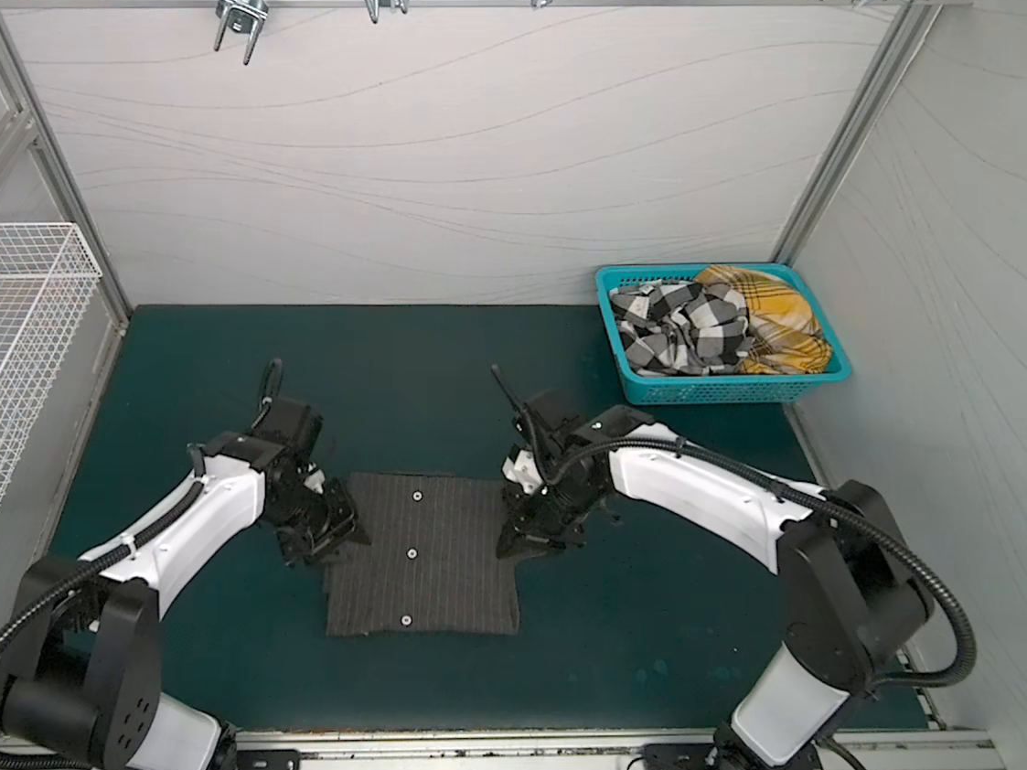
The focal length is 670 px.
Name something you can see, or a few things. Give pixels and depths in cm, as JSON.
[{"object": "yellow plaid shirt", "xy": [786, 338], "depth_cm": 105.5}, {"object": "teal plastic laundry basket", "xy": [765, 390], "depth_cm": 105.9}, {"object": "black white checkered shirt", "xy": [668, 326], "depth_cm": 112.0}]
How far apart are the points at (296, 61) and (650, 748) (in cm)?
96.6
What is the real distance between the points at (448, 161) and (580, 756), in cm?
83.1
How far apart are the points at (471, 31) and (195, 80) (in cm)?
38.6
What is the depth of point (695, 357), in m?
1.073
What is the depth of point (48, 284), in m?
0.708
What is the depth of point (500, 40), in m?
0.901
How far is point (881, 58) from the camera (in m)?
0.916
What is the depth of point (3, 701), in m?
0.441
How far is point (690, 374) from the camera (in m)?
1.074
